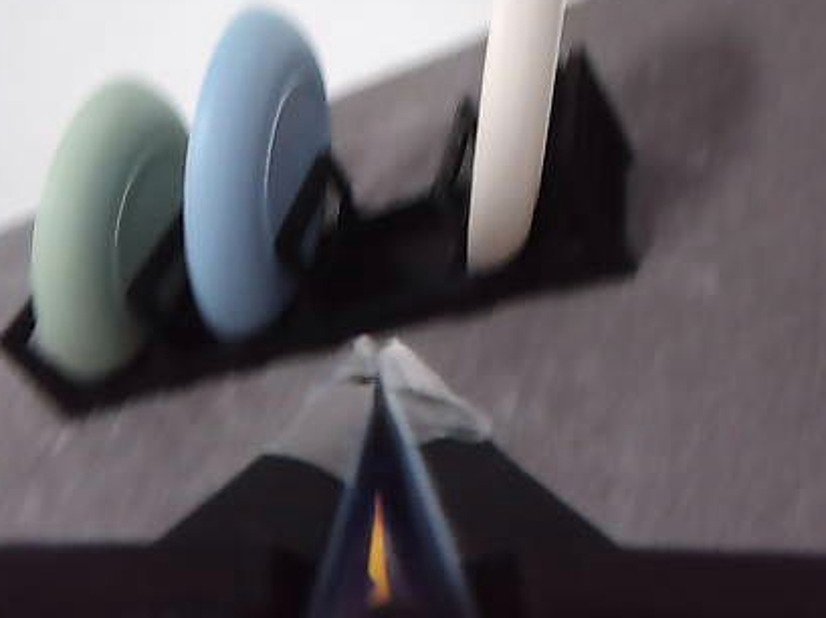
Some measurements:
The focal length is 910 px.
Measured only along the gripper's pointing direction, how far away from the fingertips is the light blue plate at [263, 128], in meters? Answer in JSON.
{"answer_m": 0.333}
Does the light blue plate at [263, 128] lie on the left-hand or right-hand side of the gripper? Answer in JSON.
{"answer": "left"}
